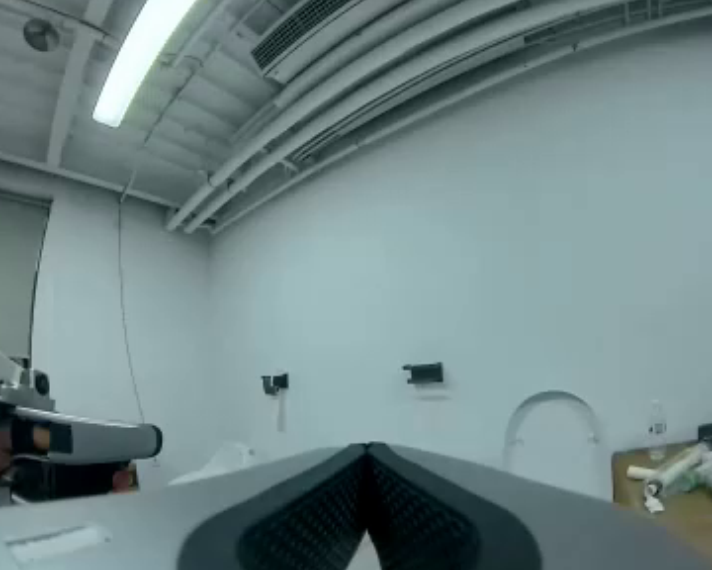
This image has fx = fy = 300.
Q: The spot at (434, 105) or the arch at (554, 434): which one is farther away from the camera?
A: the spot at (434, 105)
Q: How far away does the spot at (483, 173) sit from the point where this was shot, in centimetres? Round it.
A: 135 cm
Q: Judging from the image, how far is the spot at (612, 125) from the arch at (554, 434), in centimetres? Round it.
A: 133 cm
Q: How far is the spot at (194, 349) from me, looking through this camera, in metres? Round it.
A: 2.61 m
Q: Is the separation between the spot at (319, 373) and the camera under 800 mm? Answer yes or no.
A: no
